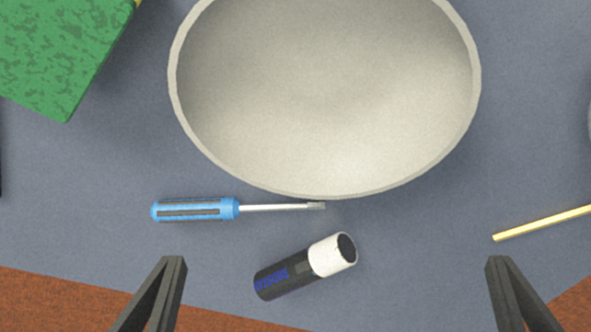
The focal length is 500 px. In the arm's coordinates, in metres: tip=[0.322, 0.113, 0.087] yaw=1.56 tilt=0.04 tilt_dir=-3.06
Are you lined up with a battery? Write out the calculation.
Battery: at (306, 267)
Going straight down, the gripper lands at: (336, 11)
Error right in the picture ≈ -0.017 m
Error up in the picture ≈ -0.165 m
Picture right, in the arm's axes = (cos(yaw), sin(yaw)) = (cos(1.56), sin(1.56)) = (0.011, 1.000)
Picture up, in the arm's axes = (-sin(yaw), cos(yaw)) = (-1.000, 0.011)
Move = error right · picture right + error up · picture up = -0.017 · (0.011, 1.000) + (-0.165) · (-1.000, 0.011) = (0.165, -0.019) m
Goal = tip + move = (0.322, 0.113) + (0.165, -0.019) = (0.487, 0.094) m
Length of the move = √(0.165² + (-0.019)²) = 0.166 m
Lined up (within 0.02 m)? 0.166 ≥ 0.02, so no
